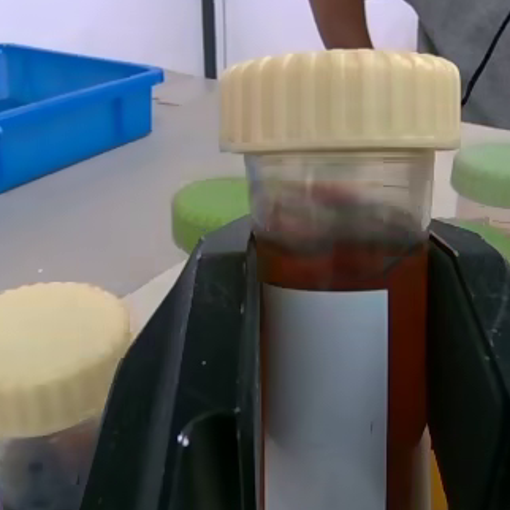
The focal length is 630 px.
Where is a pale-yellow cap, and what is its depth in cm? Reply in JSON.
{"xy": [30, 360], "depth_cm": 11.4}
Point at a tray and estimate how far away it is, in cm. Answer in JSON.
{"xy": [5, 114], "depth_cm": 43.0}
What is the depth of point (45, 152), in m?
0.470
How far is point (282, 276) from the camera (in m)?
0.079
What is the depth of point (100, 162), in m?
0.527
